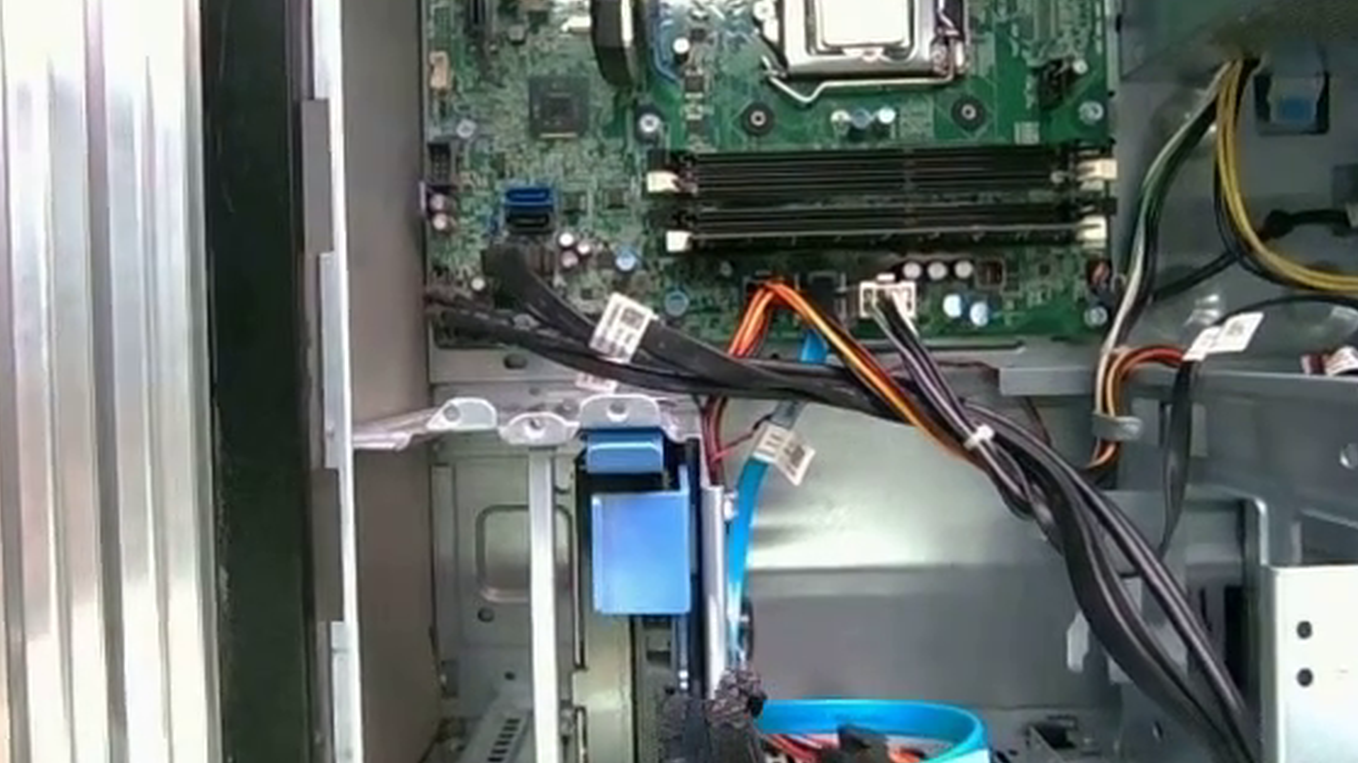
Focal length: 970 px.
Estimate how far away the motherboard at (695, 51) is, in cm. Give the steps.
Real size ≈ 24.3 cm
Endpoints: (427, 51), (1105, 51)
Size in pixels = 1105 - 427 = 678 px
Depth = focal length * real size / size in pixels = 970 * 24.3 / 678 = 34.8 cm
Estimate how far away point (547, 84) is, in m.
0.346
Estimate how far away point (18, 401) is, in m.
0.376
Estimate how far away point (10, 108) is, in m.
0.373
